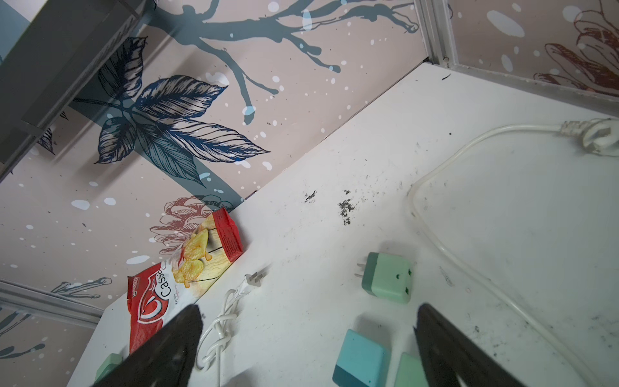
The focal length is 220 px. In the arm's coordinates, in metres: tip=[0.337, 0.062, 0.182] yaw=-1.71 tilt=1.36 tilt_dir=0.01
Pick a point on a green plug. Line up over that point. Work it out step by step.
Green plug: pixel (410, 370)
Spot straight below the gripper: (410, 374)
Error right in the picture ~ 0.002 m
Error up in the picture ~ 0.002 m
Picture right, in the arm's axes = (cos(yaw), sin(yaw)) = (cos(-1.71), sin(-1.71)) = (-0.139, -0.990)
Picture up, in the arm's axes = (-sin(yaw), cos(yaw)) = (0.990, -0.139)
Move = error right * picture right + error up * picture up = 0.002 * (-0.139, -0.990) + 0.002 * (0.990, -0.139) = (0.002, -0.002) m
Target = tip + move = (0.337, 0.062) + (0.002, -0.002) = (0.339, 0.060) m
Distance to move = sqrt(0.002**2 + (-0.002)**2) = 0.003 m
Lined up already (within 0.02 m)? 0.003 < 0.02, so yes
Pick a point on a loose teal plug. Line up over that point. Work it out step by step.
Loose teal plug: pixel (362, 358)
Spot straight below the gripper: (410, 374)
Error right in the picture ~ -0.037 m
Error up in the picture ~ 0.015 m
Picture right, in the arm's axes = (cos(yaw), sin(yaw)) = (cos(-1.71), sin(-1.71)) = (-0.139, -0.990)
Picture up, in the arm's axes = (-sin(yaw), cos(yaw)) = (0.990, -0.139)
Move = error right * picture right + error up * picture up = -0.037 * (-0.139, -0.990) + 0.015 * (0.990, -0.139) = (0.020, 0.035) m
Target = tip + move = (0.337, 0.062) + (0.020, 0.035) = (0.357, 0.097) m
Distance to move = sqrt(0.020**2 + 0.035**2) = 0.040 m
Lined up already (within 0.02 m)? 0.040 >= 0.02, so no
